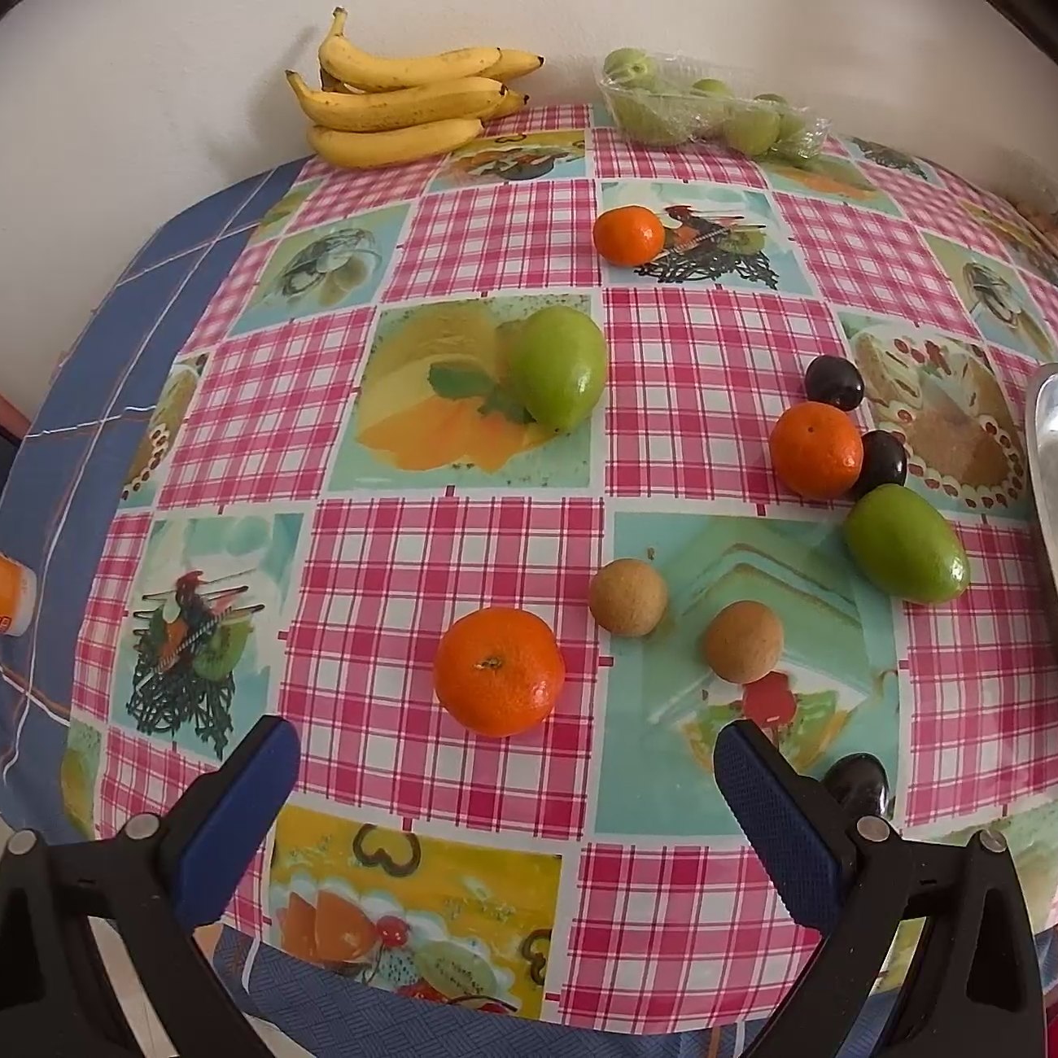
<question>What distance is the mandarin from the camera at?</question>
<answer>0.138m</answer>
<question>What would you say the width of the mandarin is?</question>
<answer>0.039m</answer>
